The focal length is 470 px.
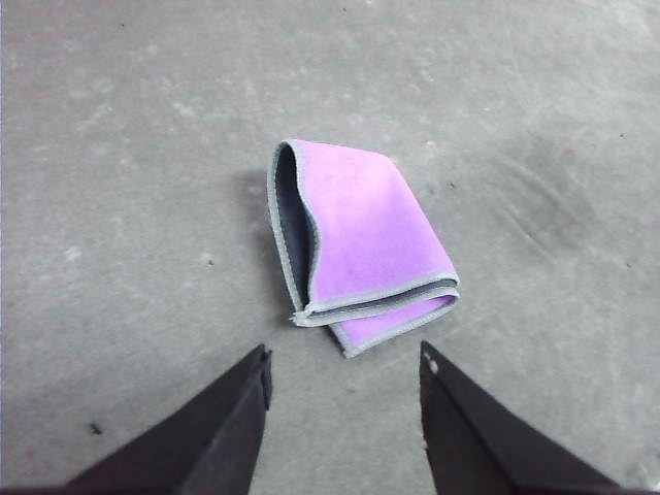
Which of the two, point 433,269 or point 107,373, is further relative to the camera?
point 433,269

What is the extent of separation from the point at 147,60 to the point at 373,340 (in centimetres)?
29.7

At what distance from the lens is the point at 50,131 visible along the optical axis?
332 millimetres

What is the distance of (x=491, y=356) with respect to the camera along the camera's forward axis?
1.080 feet

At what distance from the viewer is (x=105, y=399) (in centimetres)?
25.2

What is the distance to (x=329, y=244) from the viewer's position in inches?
12.12

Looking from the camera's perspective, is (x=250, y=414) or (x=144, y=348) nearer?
(x=250, y=414)

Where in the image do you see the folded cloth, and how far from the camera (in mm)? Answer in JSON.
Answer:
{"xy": [361, 242], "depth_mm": 319}

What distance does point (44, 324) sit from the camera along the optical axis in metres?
0.264

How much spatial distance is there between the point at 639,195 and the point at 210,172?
416 millimetres

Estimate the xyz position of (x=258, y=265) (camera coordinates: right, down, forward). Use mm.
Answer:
(-58, 13, 319)

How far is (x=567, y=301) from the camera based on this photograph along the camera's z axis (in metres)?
0.374

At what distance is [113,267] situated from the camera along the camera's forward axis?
0.293 metres

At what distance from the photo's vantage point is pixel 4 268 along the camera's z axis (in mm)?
275

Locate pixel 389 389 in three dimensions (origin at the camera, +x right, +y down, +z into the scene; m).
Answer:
(0.029, 0.090, 0.298)

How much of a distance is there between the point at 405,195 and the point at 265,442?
7.72 inches

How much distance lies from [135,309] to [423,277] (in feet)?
0.604

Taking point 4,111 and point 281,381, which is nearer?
point 281,381
